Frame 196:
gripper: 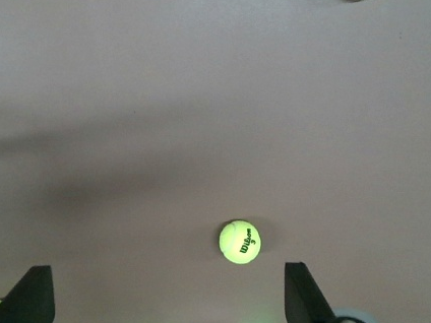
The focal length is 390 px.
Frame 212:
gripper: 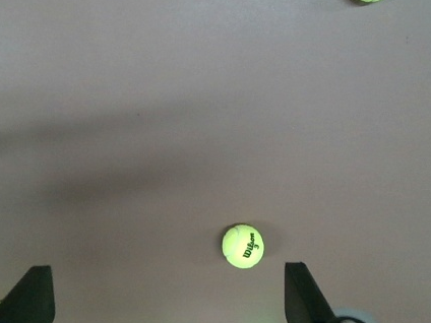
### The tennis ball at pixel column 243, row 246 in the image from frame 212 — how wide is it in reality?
Around 67 millimeters, I'd say.

